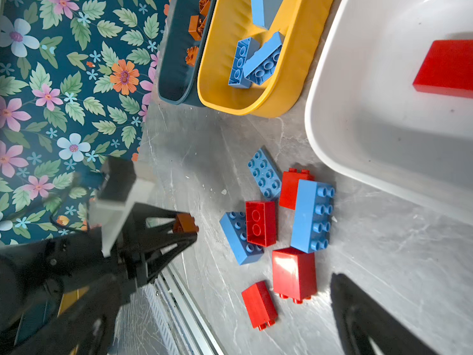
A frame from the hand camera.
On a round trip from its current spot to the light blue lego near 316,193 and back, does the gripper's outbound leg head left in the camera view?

no

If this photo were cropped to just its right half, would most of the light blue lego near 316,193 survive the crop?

yes

